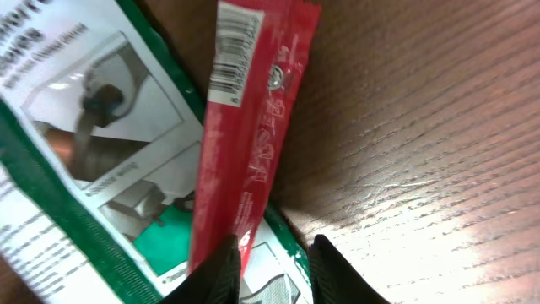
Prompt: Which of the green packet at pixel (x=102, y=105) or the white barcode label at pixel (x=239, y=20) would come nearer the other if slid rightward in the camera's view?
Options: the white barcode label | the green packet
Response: the green packet

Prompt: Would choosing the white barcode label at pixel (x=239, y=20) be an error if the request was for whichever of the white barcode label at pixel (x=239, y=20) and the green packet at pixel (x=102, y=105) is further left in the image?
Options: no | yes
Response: yes

